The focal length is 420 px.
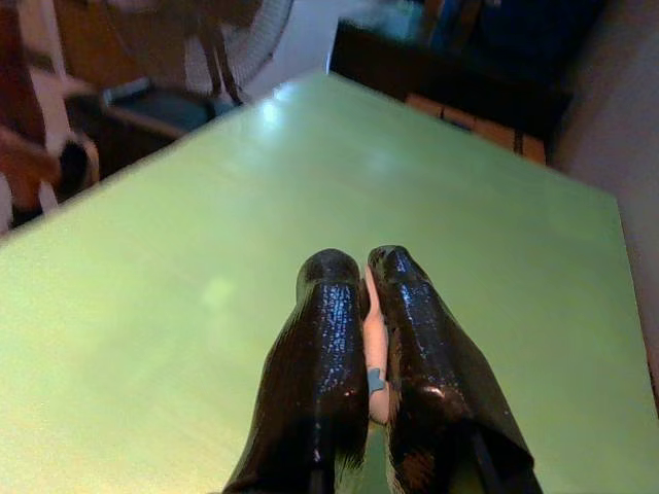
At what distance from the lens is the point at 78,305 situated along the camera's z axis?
0.823ft

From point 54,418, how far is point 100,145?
0.835 metres

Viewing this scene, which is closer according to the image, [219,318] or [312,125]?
[219,318]

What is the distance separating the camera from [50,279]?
260 mm

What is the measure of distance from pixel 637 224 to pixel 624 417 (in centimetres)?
28.1

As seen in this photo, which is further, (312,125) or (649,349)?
(312,125)

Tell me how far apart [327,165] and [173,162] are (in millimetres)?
147

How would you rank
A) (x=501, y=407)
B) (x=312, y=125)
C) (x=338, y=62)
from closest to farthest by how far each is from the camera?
(x=501, y=407) → (x=312, y=125) → (x=338, y=62)

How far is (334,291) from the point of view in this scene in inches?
2.92

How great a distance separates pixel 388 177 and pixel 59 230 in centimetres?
29.1

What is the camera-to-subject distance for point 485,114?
2.822 feet

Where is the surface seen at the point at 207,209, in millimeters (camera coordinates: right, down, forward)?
(-100, -27, 338)

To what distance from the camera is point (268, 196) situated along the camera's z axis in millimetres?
365

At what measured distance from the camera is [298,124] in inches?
18.37

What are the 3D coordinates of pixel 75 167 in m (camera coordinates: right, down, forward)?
(-0.556, -0.165, 0.901)

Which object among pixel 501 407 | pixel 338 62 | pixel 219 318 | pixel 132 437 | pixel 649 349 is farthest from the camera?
pixel 338 62

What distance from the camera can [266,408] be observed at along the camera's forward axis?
0.202ft

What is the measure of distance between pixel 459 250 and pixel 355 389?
1.062 ft

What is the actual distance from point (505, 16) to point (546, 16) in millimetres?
83

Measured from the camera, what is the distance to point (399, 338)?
6.8cm

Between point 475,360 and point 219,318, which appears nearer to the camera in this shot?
point 475,360

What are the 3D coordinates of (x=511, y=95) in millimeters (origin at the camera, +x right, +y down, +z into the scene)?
(364, -297, 830)

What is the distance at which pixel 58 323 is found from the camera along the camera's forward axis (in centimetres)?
23.9
